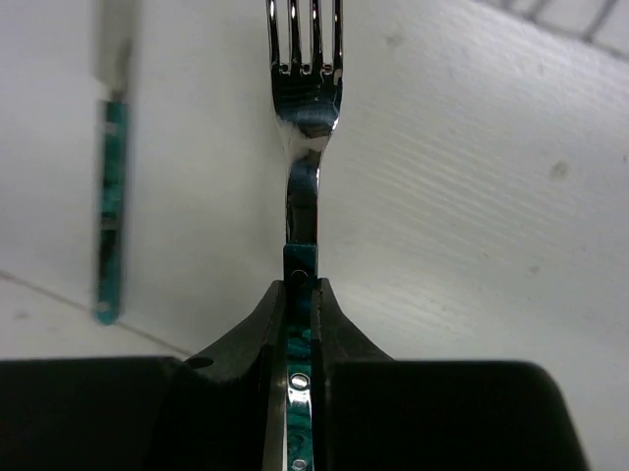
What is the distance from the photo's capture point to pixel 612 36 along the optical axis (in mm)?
149

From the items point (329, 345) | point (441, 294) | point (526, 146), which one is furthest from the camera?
point (441, 294)

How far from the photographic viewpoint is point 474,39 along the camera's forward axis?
155mm

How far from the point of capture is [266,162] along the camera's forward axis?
17.8cm

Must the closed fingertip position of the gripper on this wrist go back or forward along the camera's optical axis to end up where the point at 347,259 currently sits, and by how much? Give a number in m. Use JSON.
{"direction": "forward", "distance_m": 0.036}

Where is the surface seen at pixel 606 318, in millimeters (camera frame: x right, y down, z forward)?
(135, 37, 178)

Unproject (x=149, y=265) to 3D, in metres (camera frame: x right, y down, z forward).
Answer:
(-0.086, 0.014, 0.200)

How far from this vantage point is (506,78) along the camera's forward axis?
0.16 metres

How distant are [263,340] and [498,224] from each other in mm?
130

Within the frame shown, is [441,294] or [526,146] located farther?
[441,294]

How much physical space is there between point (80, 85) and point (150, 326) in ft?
0.41

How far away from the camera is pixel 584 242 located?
0.17 m

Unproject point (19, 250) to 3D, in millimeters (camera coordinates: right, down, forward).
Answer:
(-161, 7, 208)

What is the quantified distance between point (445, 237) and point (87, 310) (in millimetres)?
192

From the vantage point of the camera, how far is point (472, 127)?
0.537ft

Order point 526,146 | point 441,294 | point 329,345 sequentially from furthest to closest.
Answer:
point 441,294 > point 526,146 > point 329,345

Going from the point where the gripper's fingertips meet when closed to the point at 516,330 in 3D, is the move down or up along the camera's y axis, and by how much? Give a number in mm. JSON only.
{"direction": "down", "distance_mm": 25}

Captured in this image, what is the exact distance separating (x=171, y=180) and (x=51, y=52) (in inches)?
3.10

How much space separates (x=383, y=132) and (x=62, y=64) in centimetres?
15.2

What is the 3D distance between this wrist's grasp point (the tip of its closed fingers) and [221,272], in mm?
63

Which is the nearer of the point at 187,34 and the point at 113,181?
the point at 187,34

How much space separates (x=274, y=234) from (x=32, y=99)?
0.13 meters

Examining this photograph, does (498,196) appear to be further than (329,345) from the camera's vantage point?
Yes

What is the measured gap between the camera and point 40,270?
210 millimetres

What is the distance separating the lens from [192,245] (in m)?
0.19

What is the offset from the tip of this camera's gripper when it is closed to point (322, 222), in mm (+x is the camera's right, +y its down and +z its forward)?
(8, -27, 33)

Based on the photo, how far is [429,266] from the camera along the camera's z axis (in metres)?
0.18
